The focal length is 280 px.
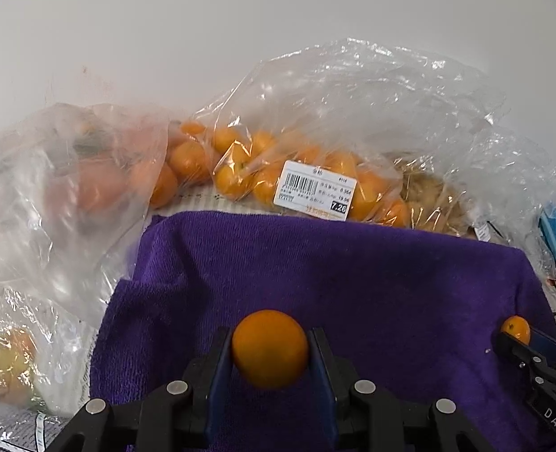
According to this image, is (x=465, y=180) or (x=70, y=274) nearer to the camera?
(x=70, y=274)

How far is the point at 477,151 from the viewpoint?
0.760 ft

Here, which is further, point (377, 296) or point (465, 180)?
point (465, 180)

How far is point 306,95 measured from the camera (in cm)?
21.0

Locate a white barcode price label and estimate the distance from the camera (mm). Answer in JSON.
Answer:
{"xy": [316, 191], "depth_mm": 205}

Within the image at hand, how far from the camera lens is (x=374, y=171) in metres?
0.218

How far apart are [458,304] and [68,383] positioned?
27.4 cm

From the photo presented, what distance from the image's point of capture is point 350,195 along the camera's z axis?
0.201m

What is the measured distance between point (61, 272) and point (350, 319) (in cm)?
17.9

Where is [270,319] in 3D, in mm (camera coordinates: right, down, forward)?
(-3, 37, 105)

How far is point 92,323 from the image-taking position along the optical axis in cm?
12.6

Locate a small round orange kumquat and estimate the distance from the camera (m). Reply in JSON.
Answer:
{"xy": [270, 347], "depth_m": 0.095}

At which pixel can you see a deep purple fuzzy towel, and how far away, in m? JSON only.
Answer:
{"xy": [362, 275], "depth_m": 0.174}

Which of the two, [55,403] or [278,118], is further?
[278,118]

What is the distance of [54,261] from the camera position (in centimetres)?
12.4

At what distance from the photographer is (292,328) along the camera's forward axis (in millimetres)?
103

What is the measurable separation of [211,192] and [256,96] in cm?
8.7

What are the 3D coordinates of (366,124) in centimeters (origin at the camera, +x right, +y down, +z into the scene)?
(7.9, -9.4, 22.8)

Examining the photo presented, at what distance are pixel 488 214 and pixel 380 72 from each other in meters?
0.168

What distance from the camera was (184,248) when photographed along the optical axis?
0.146 metres
